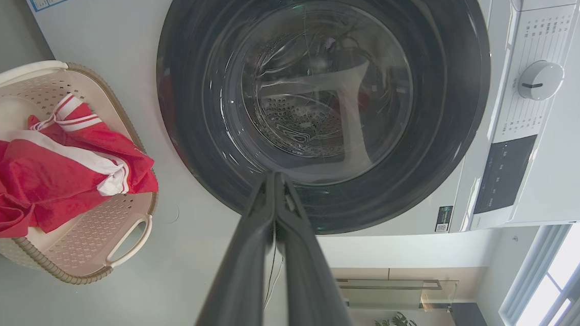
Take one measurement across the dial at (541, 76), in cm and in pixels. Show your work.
Real size ≈ 5.0 cm
Edge pixels: (531, 99), (548, 61)
Size in the image = √((548 - 531)² + (99 - 61)²) = 42 px
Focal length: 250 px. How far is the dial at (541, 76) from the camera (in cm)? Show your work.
Depth = focal length × real size / size in the image = 250 × 5.0 / 42 = 29.8 cm
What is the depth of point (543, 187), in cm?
40.1
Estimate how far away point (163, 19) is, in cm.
35.2
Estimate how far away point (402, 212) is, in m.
0.415
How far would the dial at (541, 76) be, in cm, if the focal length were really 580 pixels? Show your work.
Depth = focal length × real size / size in the image = 580 × 5.0 / 42 = 69.0 cm
